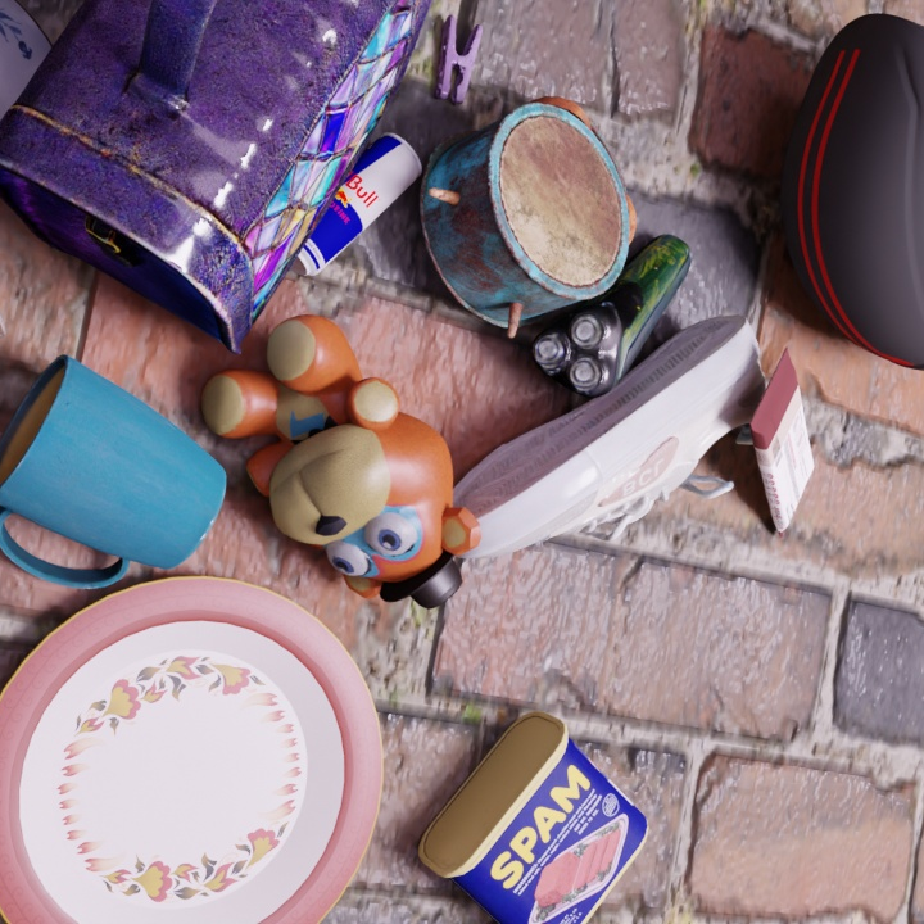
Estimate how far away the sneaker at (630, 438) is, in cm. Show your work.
Opposite edges: (465, 558), (760, 369)
Real size across the view ≈ 21.2 cm
Size in the image = sqrt((760 - 465)^2 + (558 - 369)^2) = 350 px
Focal length ≈ 1180 px
Depth = focal length * real size / size in the image = 1180 * 21.2 / 350 = 71.5 cm
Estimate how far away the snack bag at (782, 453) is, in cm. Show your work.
Opposite edges: (786, 350), (778, 533)
Real size across the view ≈ 11.7 cm
Size in the image = sqrt((786 - 778)^2 + (533 - 350)^2) = 183 px
Depth = focal length * real size / size in the image = 1180 * 11.7 / 183 = 75.4 cm
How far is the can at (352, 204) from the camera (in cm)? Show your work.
Opposite edges: (411, 146), (297, 260)
Real size across the view ≈ 9.2 cm
Size in the image = sqrt((411 - 297)^2 + (260 - 146)^2) = 161 px
Depth = focal length * real size / size in the image = 1180 * 9.2 / 161 = 67.4 cm
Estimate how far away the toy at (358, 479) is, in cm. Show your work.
Opposite edges: (227, 370), (446, 602)
Real size across the view ≈ 17.5 cm
Size in the image = sqrt((446 - 227)^2 + (602 - 370)^2) = 319 px
Depth = focal length * real size / size in the image = 1180 * 17.5 / 319 = 64.7 cm
